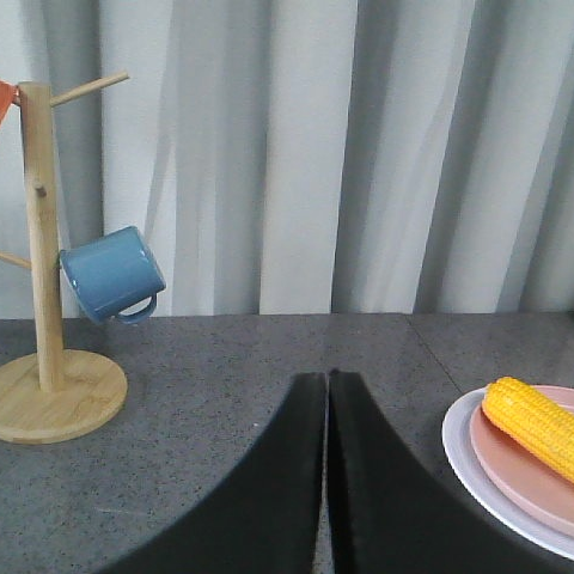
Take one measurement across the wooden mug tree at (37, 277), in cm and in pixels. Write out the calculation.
True size ≈ 29.3 cm
Endpoints: (37, 443), (38, 83)
Size in the image = √((38 − 37)² + (443 − 83)²) = 360 px
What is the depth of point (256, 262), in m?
0.742
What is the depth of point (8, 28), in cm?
53.5
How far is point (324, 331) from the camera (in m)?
0.737
